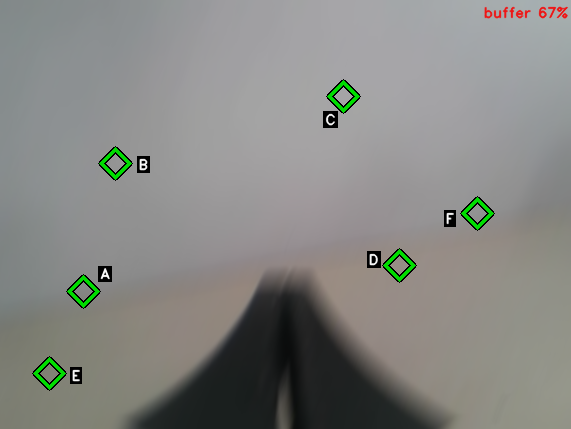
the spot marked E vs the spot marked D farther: The spot marked D
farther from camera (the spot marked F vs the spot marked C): The spot marked F
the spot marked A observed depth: 27 inches
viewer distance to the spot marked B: 25 inches
